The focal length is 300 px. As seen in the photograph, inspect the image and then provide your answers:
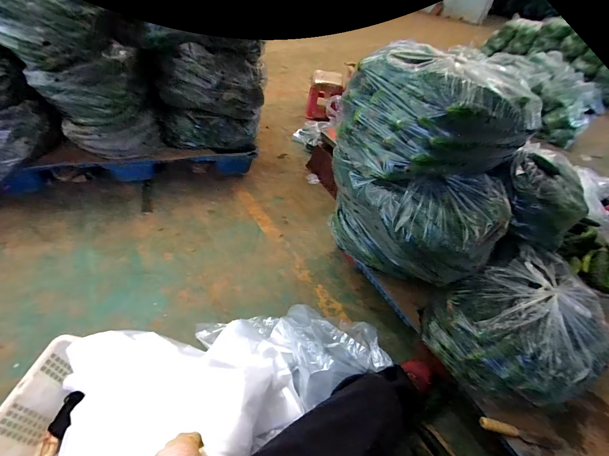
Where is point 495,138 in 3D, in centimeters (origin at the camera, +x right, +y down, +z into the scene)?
(42.4, -19.9, 65.7)

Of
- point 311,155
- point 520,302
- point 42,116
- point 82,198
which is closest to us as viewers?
point 520,302

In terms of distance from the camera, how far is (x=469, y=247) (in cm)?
67.2

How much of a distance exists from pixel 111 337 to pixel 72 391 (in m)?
0.17

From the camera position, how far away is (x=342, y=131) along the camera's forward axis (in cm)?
79.2

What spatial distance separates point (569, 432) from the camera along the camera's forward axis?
2.417 feet

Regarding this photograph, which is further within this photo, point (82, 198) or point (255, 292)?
point (82, 198)

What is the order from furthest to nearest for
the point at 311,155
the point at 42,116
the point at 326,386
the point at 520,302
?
1. the point at 311,155
2. the point at 42,116
3. the point at 520,302
4. the point at 326,386

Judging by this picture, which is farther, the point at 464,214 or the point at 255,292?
the point at 255,292

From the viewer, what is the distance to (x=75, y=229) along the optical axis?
1210 millimetres

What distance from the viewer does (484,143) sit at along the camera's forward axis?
2.181 feet

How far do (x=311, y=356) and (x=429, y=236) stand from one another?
0.39 meters

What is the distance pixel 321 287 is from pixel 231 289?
341mm

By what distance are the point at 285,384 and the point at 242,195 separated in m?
1.01

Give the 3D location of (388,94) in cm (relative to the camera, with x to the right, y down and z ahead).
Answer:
(18.8, -29.8, 66.1)

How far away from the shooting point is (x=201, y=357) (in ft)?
2.35

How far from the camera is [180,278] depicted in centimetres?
109.3

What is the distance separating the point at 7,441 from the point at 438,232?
1023 millimetres

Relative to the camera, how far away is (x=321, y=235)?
1342mm

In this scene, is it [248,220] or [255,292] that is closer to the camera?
[255,292]

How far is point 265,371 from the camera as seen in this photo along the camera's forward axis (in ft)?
2.46

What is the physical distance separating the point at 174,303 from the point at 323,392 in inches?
24.15

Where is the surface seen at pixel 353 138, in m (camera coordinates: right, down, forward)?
(0.126, -0.231, 0.766)
